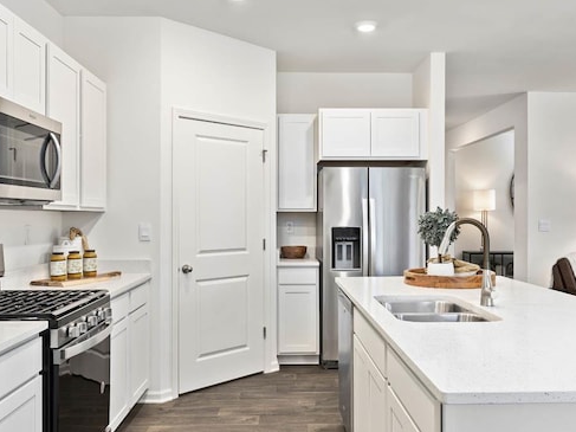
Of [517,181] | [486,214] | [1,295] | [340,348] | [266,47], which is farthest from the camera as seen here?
[486,214]

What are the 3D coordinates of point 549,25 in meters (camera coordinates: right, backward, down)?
(1.96, -3.68, -1.43)

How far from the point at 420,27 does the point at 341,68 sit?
114 centimetres

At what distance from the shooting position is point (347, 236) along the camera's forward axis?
4274mm

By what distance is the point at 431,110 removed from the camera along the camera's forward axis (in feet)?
14.1

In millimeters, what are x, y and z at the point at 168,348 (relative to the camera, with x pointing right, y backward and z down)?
(-844, -3538, 937)

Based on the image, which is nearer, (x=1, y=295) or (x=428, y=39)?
(x=1, y=295)

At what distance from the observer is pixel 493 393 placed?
1.09m

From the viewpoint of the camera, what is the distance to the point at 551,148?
5.57 meters

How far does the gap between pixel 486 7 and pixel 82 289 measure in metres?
3.13

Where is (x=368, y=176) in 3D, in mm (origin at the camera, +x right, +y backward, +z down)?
(685, -4217, -332)

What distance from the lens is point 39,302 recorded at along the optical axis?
2200 millimetres

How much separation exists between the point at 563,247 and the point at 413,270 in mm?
3563

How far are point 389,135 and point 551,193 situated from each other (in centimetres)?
246

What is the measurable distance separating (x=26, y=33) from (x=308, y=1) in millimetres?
1725

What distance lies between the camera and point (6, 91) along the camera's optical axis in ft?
7.20

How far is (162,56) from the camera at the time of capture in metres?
3.55

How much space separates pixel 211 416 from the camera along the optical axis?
322 centimetres

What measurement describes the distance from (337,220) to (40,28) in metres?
2.58

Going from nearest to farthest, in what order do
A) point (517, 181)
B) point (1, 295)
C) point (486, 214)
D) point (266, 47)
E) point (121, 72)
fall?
1. point (1, 295)
2. point (121, 72)
3. point (266, 47)
4. point (517, 181)
5. point (486, 214)

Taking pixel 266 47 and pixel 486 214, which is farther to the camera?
pixel 486 214

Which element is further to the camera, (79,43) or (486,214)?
(486,214)

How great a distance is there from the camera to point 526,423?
1.14m
